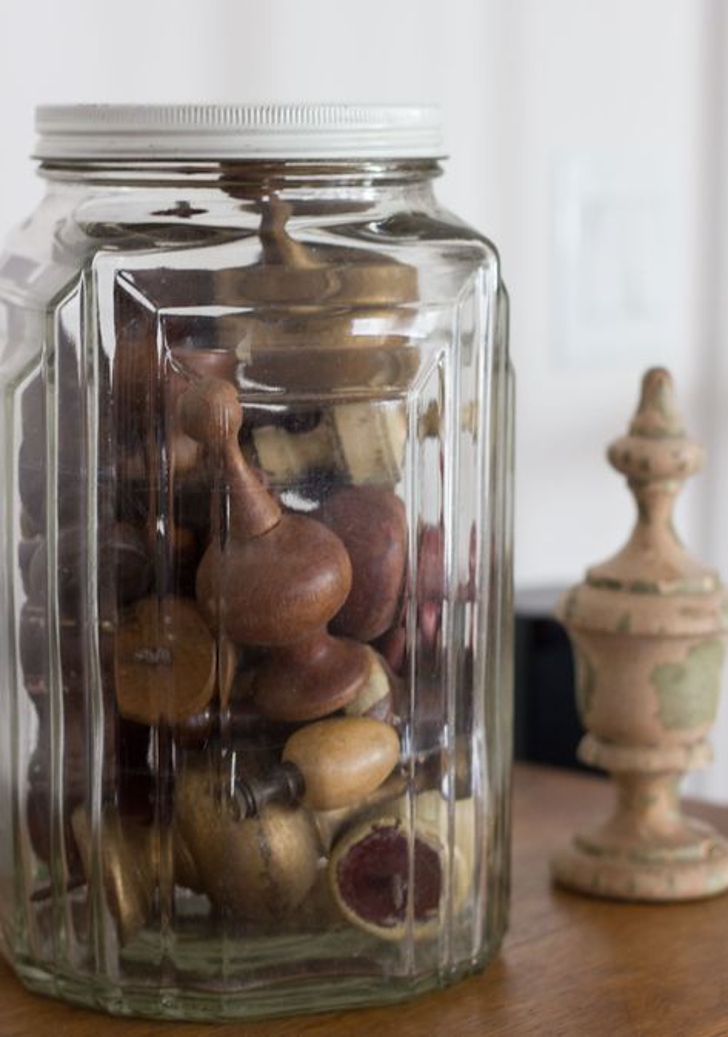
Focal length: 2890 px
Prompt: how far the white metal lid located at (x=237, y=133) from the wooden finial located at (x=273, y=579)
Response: ~122 mm

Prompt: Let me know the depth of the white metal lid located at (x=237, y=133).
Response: ~789 mm

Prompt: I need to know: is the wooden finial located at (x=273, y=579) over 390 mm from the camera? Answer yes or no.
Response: yes

